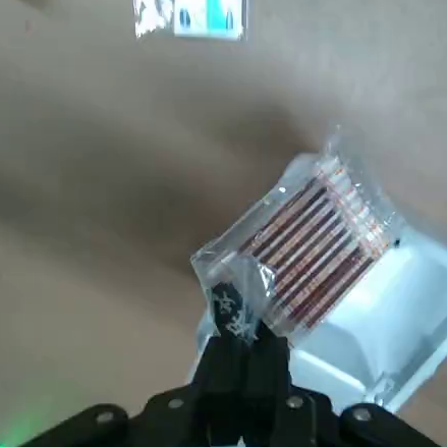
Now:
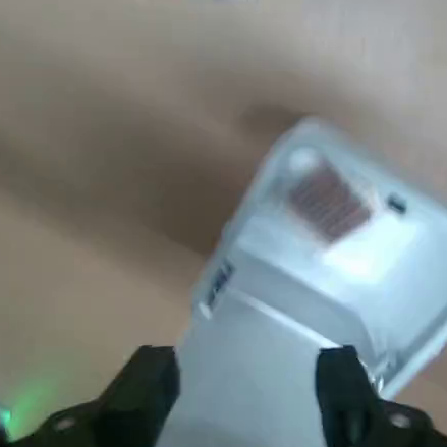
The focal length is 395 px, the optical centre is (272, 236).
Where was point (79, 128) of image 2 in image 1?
[83, 196]
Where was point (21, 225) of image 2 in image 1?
[19, 284]
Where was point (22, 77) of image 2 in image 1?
[30, 149]
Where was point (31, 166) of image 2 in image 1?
[32, 229]
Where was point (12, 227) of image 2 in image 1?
[9, 286]
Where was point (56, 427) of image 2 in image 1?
on the gripper
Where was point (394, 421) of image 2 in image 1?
on the gripper
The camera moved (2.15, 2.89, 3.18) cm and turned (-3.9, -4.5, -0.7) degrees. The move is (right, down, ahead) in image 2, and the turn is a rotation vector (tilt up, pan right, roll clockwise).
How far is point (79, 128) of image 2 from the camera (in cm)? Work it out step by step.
Match in image 1: (83, 196)
Lens distortion: small
Corrected for the turn = (83, 196) rotated by (3.9, 4.5, 0.7) degrees = (119, 168)
Disparity in x = 119 - 79 = 40 px
Pixels from centre = 119 - 272 = -153 px
Depth = (focal length × move right - pixels from centre × move ahead) / disparity = (395 × 2.15 - (-153) × 3.18) / 40 = (849.25 - (-486.54)) / 40 = 1335.79 / 40 = 33.4 cm
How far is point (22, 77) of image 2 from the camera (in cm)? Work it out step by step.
Match in image 1: (30, 149)
Lens distortion: small
Corrected for the turn = (30, 149) rotated by (3.9, 4.5, 0.7) degrees = (68, 122)
Disparity in x = 68 - 22 = 46 px
Pixels from centre = 68 - 272 = -204 px
Depth = (focal length × move right - pixels from centre × move ahead) / disparity = (395 × 2.15 - (-204) × 3.18) / 46 = (849.25 - (-648.72)) / 46 = 1497.97 / 46 = 32.6 cm
